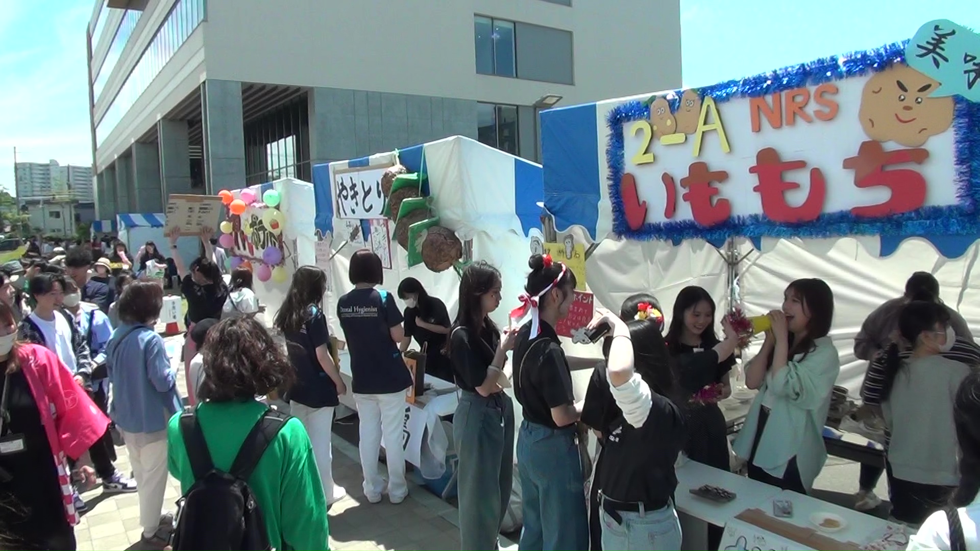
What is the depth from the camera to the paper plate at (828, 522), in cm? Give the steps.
Edge pixels: (810, 518), (846, 524)
Physical size across the view ≈ 15.6 cm
Size in the image = √((846 − 810)² + (524 − 518)²) = 36 px
Focal length ≈ 630 px
Depth = focal length × physical size ÷ size in the image = 630 × 15.6 ÷ 36 = 273.0 cm
